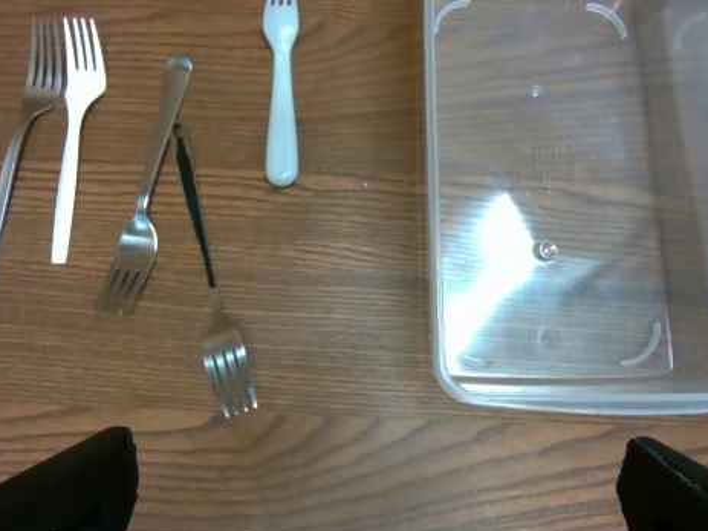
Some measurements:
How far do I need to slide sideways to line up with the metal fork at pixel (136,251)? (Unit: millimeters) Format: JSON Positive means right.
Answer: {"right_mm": -159}
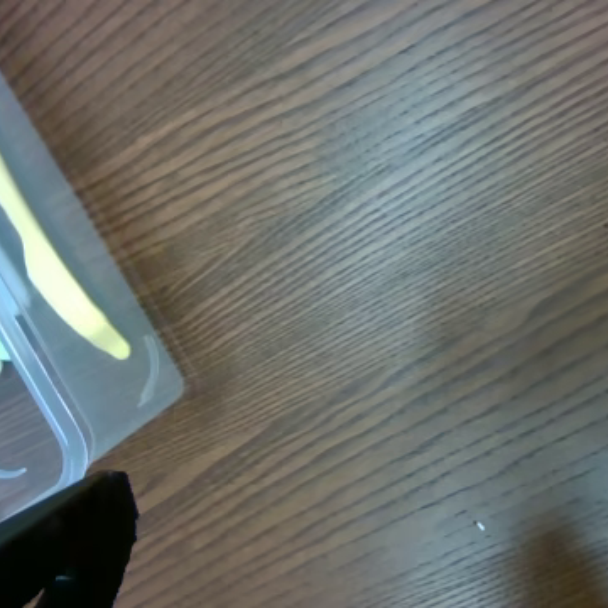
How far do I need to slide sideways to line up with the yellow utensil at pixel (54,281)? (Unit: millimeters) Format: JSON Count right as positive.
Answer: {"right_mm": -176}
